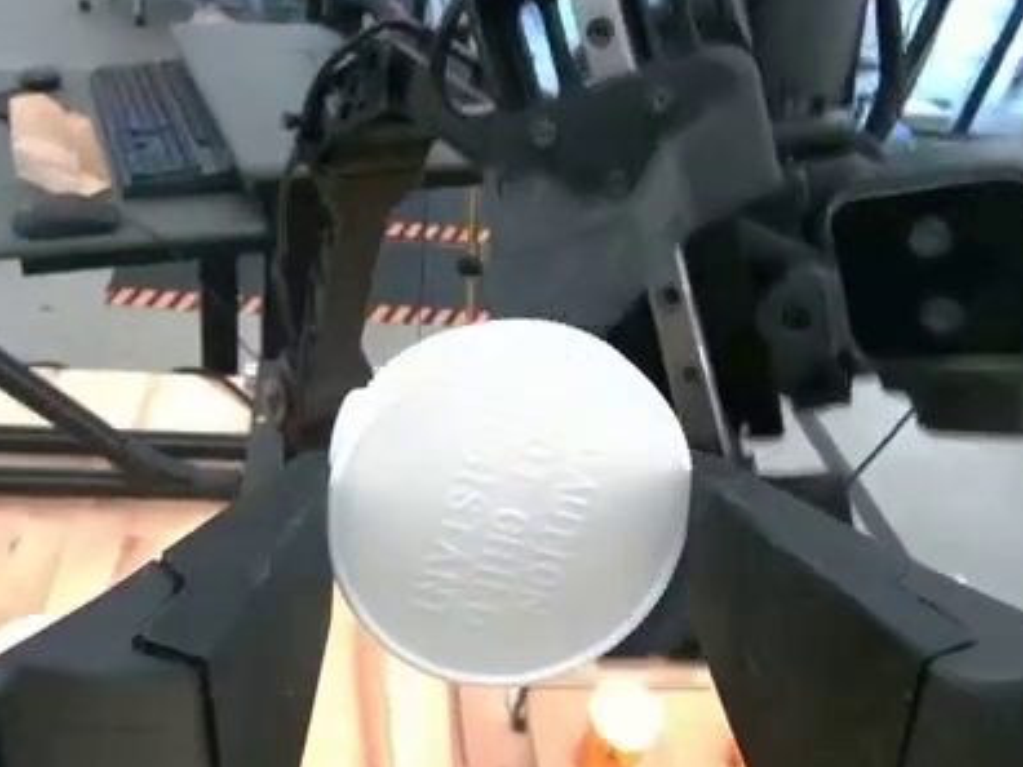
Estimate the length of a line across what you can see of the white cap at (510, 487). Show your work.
Real size ≈ 4.6 cm
Endpoints: (510, 321), (510, 683)
Size in the image = 683 - 321 = 362 px
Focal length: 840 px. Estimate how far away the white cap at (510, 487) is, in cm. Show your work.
Distance = focal length · real size / size in the image = 840 · 4.6 / 362 = 10.7 cm
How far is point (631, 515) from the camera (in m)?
0.102
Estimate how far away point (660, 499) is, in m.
0.102
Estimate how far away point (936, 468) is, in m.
2.304
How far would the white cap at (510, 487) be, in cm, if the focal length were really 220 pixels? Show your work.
Distance = focal length · real size / size in the image = 220 · 4.6 / 362 = 2.8 cm
